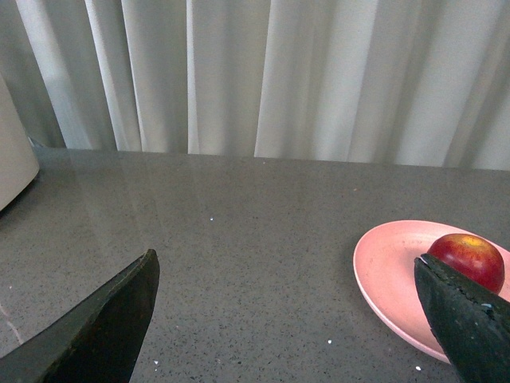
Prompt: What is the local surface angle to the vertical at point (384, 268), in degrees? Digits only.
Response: 88

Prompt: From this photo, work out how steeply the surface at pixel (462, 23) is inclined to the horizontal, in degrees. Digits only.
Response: 90

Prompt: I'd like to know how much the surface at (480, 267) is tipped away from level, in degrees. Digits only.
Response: 35

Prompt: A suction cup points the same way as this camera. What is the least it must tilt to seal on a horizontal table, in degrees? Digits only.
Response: 59

